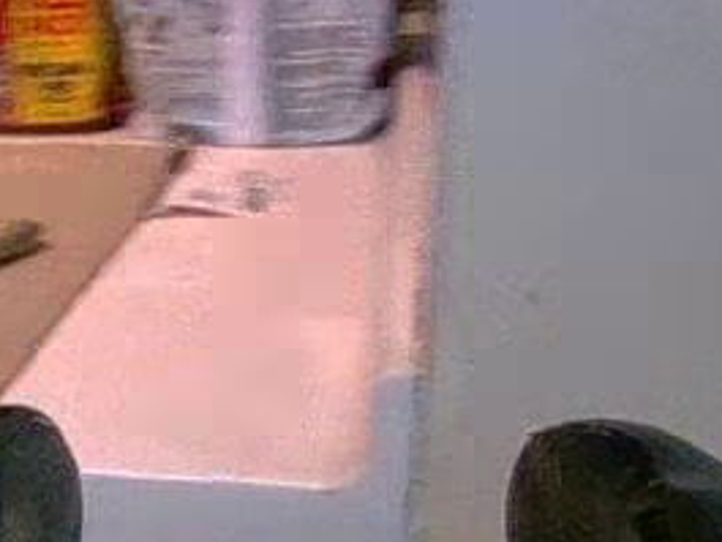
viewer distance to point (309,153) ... 23.3 in.
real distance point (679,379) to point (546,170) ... 2.5 in.
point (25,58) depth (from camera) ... 24.3 in.
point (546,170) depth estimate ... 10.2 in.
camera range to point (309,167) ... 22.3 in.
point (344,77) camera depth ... 23.5 in.
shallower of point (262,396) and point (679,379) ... Point (679,379).
